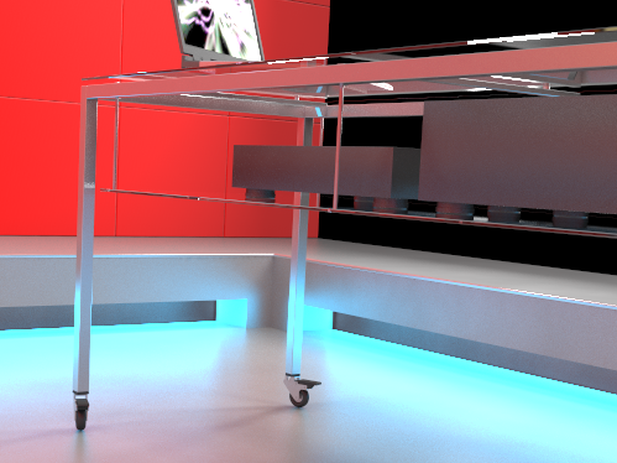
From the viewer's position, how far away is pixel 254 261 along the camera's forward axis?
12.1 ft

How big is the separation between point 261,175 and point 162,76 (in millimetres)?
250

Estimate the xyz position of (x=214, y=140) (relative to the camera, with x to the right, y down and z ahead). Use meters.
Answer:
(-0.38, -0.37, 4.50)

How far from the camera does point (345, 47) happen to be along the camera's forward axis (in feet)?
15.5

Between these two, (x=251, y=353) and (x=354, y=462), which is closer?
(x=354, y=462)

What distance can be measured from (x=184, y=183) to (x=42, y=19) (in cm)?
85

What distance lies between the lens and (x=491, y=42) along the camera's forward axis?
4.18ft

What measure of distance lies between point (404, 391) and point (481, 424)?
35 centimetres

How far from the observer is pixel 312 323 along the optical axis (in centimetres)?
373

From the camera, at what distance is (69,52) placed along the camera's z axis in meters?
4.10

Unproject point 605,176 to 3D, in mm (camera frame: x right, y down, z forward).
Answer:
(356, -65, 1333)

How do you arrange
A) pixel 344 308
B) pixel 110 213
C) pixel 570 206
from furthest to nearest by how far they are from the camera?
1. pixel 110 213
2. pixel 344 308
3. pixel 570 206

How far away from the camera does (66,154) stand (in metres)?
4.11

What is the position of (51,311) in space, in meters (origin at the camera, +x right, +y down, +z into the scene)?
(-0.82, 0.25, 3.47)

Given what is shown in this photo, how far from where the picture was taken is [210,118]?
4.48m

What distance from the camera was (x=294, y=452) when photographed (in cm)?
206

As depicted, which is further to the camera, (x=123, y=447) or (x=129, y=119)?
(x=129, y=119)

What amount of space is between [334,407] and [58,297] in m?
1.15

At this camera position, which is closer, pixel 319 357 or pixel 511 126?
pixel 511 126

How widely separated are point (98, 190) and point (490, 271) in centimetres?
159

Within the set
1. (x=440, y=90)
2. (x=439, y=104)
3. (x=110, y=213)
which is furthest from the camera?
(x=110, y=213)

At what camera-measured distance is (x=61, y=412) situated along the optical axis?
229 cm

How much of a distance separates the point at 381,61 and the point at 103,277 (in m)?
2.09
